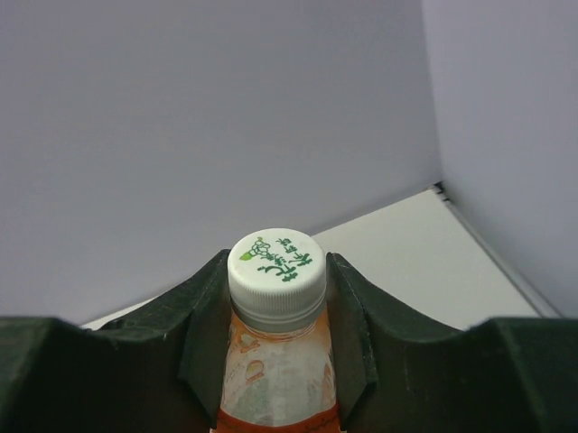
**Question:** Would the white cap go between two walls 10 mm apart? Write 1 for yes and 0 for no.
**Answer:** 0

**Question:** I'd like to know the distance between the white cap seen at (275,265) and the small orange bottle seen at (280,378). Give it in mm. No need to be exact.
**Answer:** 36

